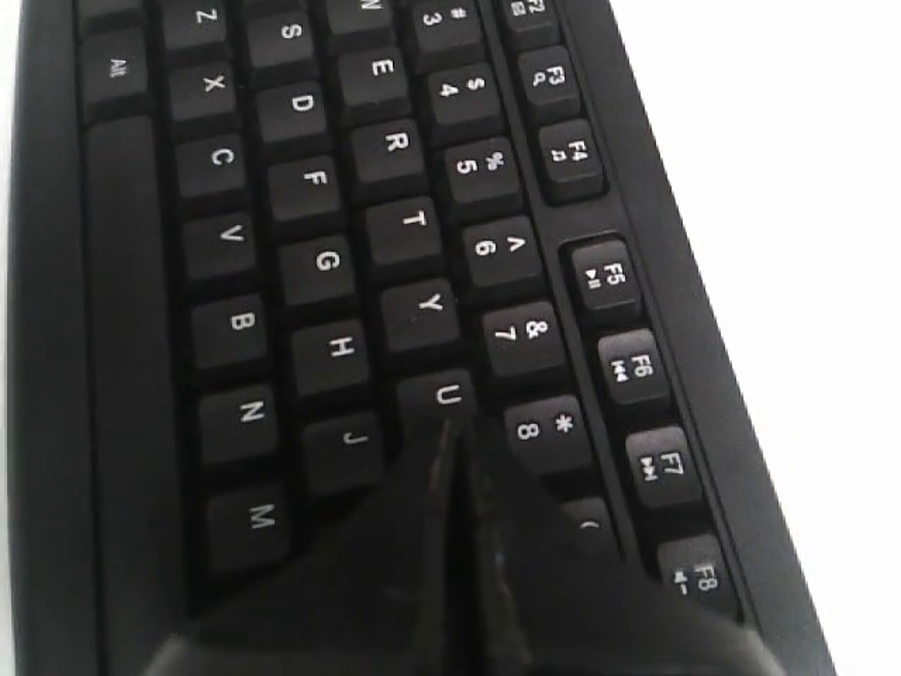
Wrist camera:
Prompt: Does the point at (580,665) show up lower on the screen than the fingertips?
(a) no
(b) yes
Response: b

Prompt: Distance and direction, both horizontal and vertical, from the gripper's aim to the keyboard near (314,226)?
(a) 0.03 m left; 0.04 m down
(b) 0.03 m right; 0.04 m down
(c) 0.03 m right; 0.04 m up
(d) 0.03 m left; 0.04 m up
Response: d

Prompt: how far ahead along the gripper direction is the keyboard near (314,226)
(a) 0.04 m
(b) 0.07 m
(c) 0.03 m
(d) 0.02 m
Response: a

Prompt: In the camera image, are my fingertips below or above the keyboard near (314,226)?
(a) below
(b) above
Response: a

